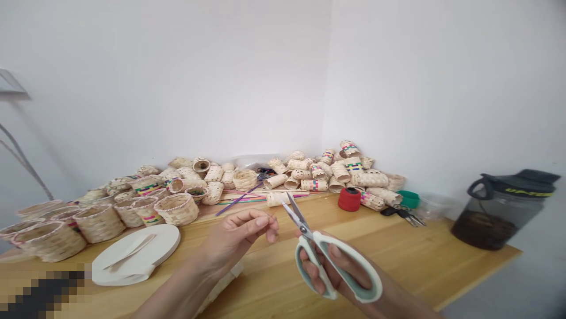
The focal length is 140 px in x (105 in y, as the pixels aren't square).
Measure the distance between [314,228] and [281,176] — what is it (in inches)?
12.47

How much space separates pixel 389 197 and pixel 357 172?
15.2 cm

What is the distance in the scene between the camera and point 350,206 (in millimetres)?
473

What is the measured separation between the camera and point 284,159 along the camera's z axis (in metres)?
0.859

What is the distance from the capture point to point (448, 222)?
401mm

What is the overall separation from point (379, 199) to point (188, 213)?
608 mm

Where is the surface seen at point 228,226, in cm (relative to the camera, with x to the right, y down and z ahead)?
(-7.6, 12.5, 19.9)

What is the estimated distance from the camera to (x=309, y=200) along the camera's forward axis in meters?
0.553

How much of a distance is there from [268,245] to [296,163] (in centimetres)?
44.9

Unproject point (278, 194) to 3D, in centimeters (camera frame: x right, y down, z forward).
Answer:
(-1.0, 16.4, 51.1)

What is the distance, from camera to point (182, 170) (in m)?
0.607

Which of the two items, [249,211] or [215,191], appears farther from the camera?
[215,191]

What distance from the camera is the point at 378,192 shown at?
50.7 cm

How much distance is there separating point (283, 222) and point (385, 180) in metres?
0.409

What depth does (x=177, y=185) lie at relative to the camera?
0.511 metres

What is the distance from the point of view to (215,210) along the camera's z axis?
516mm

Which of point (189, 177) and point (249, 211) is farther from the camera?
point (189, 177)

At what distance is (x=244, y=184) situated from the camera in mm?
581

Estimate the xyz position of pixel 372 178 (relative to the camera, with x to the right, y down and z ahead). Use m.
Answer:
(0.332, 0.089, 0.508)

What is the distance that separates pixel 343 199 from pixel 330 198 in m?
0.089
